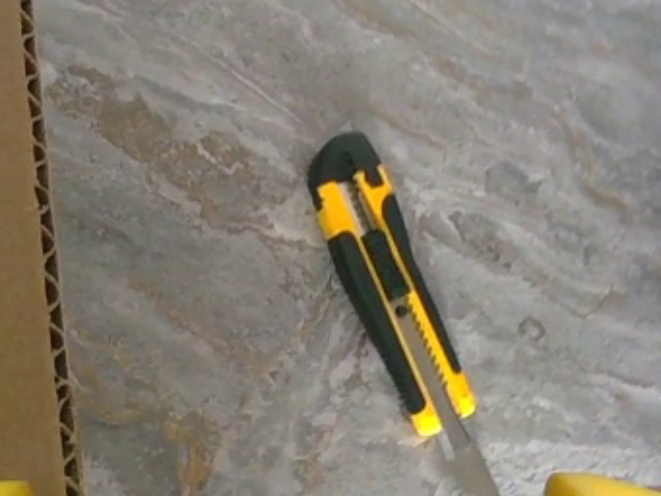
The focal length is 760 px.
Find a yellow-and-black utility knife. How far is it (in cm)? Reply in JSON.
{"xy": [347, 181], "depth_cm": 36.0}
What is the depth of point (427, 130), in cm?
39.4
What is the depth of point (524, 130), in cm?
41.2
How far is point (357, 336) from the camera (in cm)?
35.2
